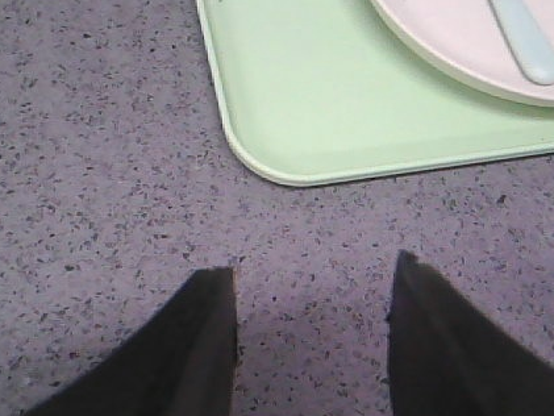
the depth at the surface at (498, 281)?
~11.2 in
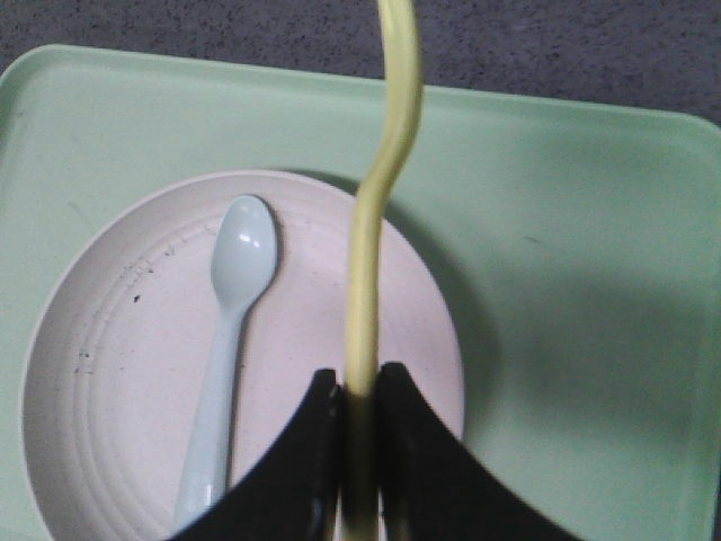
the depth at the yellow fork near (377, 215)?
~4.4 in
